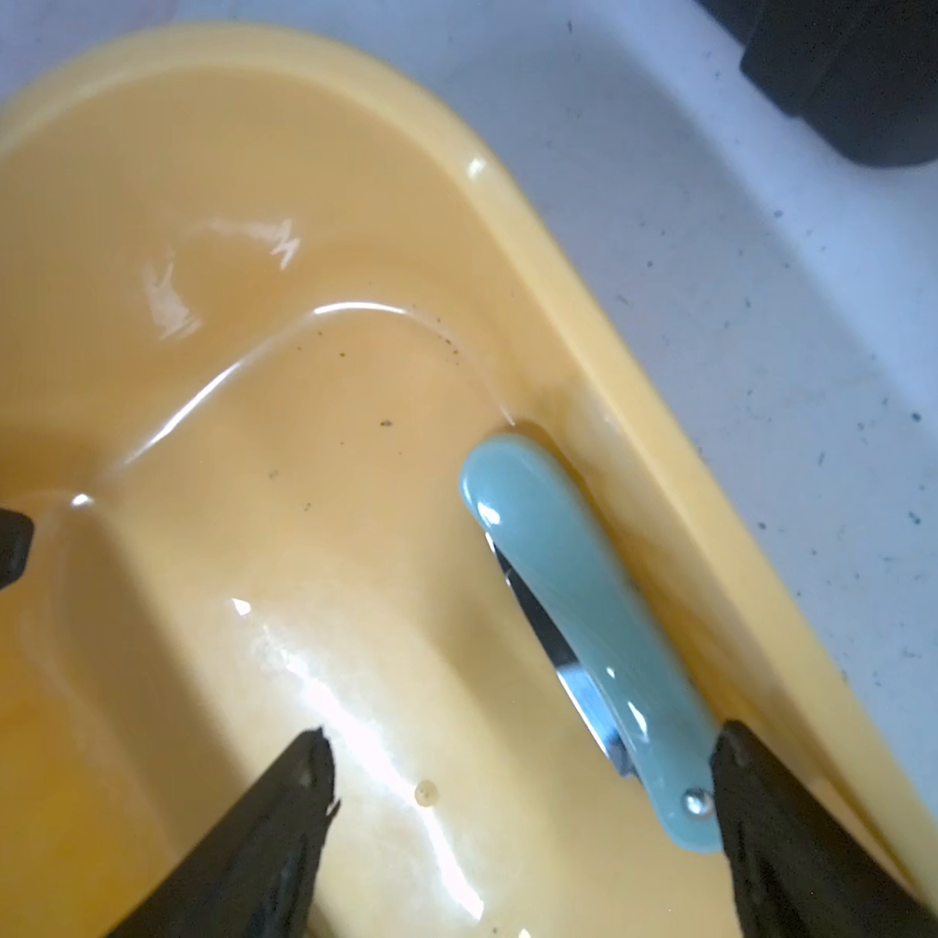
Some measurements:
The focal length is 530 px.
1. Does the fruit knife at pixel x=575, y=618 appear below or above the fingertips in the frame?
above
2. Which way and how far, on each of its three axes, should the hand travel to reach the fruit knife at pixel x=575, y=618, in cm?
1.2 centimeters right; 0.8 centimeters up; 2.5 centimeters forward
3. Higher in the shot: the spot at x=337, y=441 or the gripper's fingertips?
the spot at x=337, y=441
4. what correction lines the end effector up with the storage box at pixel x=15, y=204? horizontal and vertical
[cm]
7.2 centimeters left; 8.5 centimeters up
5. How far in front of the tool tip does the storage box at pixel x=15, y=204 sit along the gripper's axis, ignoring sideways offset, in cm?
1.9 centimeters
